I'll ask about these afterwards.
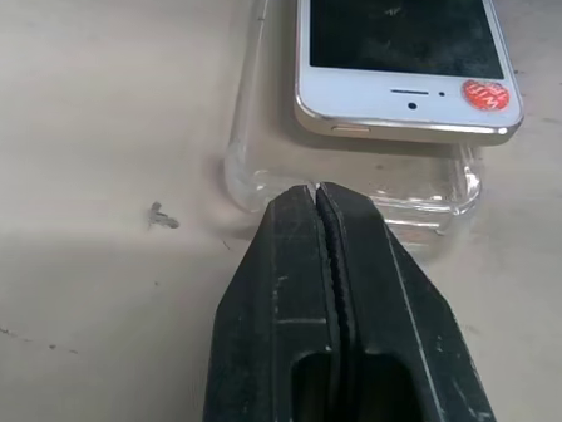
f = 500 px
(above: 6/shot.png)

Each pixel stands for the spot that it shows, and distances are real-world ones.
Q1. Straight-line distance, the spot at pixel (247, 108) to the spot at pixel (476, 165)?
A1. Approximately 62 mm.

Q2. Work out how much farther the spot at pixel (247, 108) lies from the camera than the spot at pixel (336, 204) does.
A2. Approximately 45 mm.

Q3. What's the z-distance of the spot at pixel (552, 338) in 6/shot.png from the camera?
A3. Approximately 108 mm.

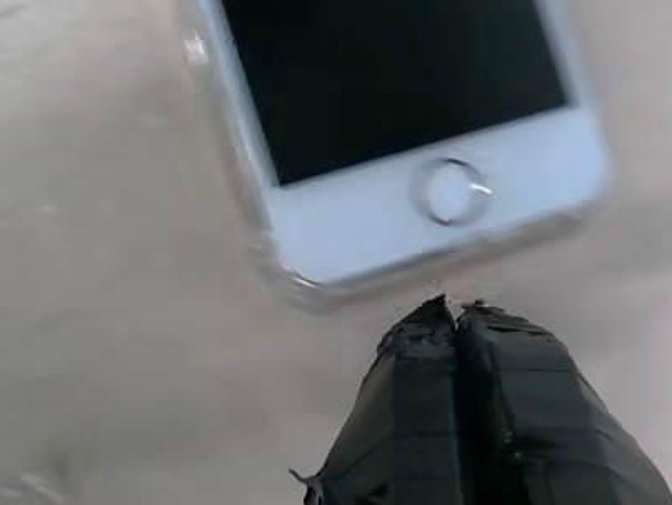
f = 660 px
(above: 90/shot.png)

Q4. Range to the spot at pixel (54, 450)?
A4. Approximately 109 mm.

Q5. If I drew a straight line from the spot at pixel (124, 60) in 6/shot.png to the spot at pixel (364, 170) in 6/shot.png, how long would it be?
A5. Approximately 74 mm.

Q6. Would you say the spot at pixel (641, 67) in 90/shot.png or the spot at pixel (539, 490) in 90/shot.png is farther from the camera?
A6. The spot at pixel (641, 67) in 90/shot.png.

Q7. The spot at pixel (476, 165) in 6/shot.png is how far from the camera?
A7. Approximately 131 mm.

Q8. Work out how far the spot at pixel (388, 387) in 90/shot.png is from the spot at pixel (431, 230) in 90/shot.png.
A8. Approximately 44 mm.

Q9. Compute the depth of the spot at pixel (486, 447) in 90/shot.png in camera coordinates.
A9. Approximately 65 mm.

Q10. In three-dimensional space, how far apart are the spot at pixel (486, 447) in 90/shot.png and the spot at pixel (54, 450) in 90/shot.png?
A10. Approximately 76 mm.

